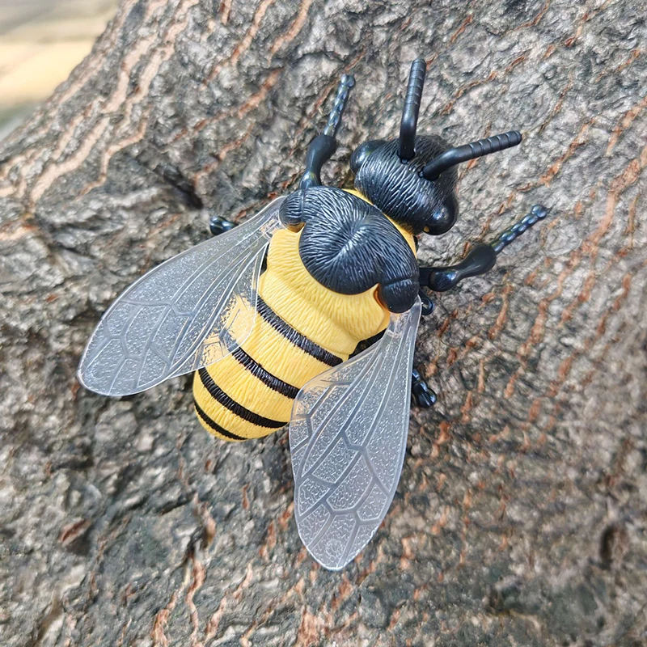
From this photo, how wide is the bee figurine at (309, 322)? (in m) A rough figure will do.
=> approximately 0.08 m
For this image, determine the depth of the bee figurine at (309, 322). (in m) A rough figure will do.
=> approximately 0.23 m
